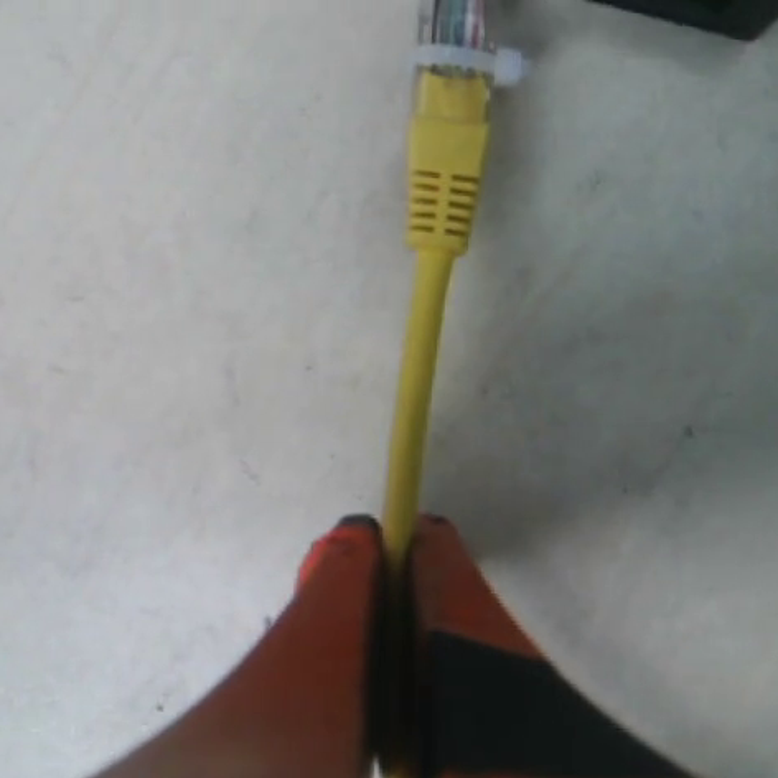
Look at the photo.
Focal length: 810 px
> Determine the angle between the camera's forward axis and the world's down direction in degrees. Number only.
9
